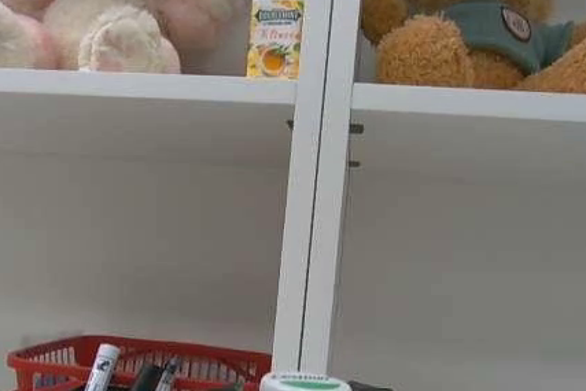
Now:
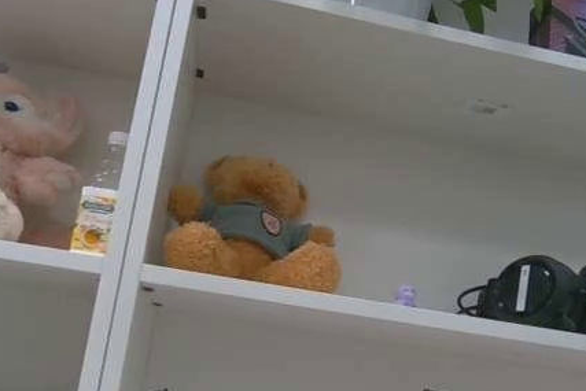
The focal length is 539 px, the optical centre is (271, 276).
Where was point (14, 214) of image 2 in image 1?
[168, 49]
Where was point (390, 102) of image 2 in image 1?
out of view
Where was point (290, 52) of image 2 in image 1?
out of view
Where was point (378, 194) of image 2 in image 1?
out of view
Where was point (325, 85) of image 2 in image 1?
out of view
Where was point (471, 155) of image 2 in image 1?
out of view
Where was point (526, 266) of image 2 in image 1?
out of view
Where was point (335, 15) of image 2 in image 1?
out of view
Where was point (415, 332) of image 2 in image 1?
out of view
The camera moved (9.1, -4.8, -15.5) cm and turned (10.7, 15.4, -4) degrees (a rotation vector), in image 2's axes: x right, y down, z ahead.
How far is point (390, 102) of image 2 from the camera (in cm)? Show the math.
In image 1: out of view, so can't triangulate
Depth ~ 79.4 cm
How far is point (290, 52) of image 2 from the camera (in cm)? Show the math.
In image 1: out of view, so can't triangulate
Depth ~ 70.9 cm
